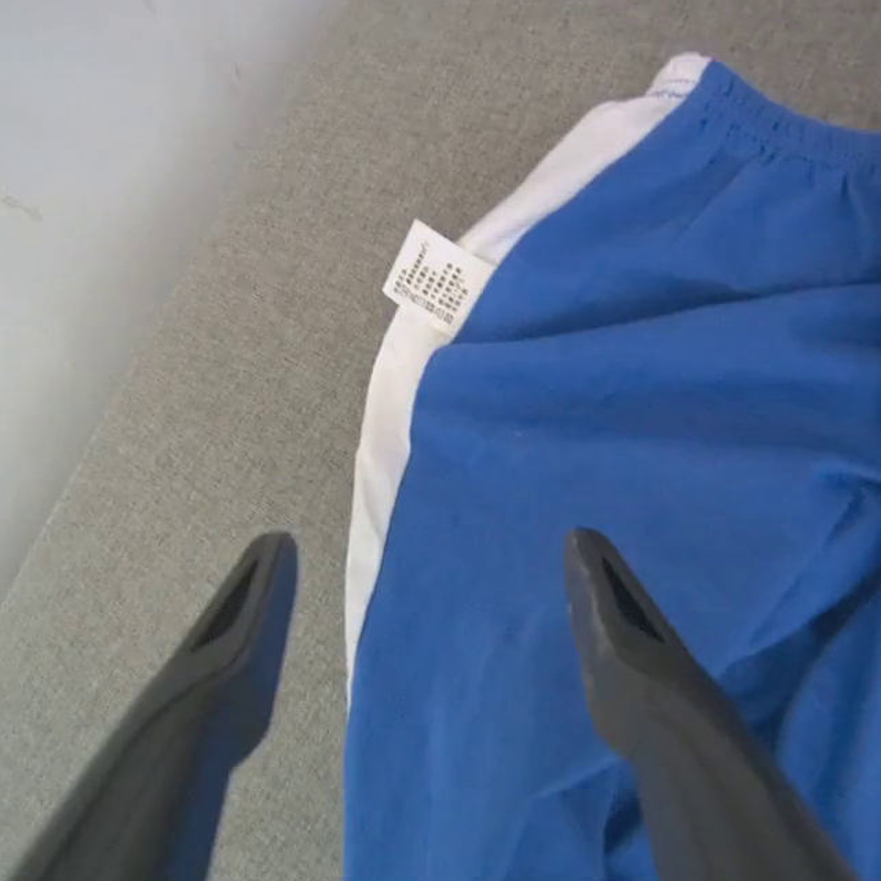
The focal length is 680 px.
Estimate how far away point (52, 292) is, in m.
0.32
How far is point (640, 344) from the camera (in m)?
0.18
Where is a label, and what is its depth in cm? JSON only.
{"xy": [437, 277], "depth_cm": 21.3}
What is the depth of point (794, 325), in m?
0.17
